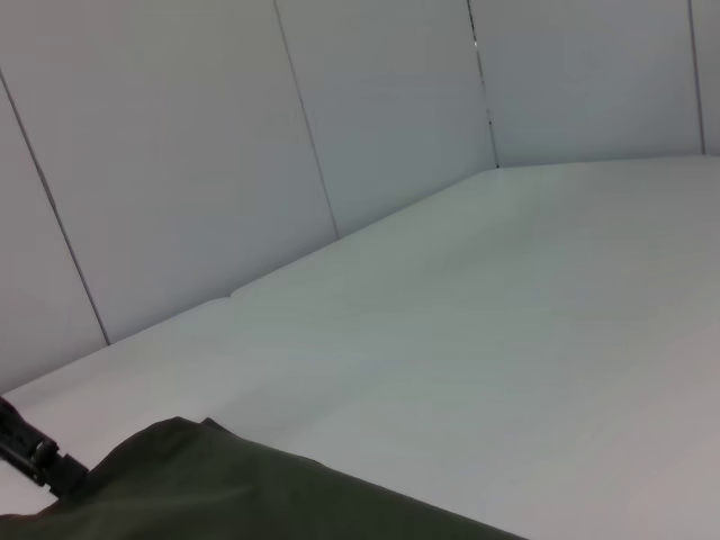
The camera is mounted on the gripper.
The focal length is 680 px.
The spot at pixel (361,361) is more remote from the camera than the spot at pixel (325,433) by four inches.
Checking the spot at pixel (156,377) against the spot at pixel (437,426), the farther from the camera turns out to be the spot at pixel (156,377).
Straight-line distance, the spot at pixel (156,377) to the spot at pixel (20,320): eight inches.
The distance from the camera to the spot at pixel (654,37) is thirty-seven inches.
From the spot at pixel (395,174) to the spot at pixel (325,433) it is twenty-seven inches.
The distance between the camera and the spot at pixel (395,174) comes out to forty-five inches.
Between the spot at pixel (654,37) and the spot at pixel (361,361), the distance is twenty-six inches.
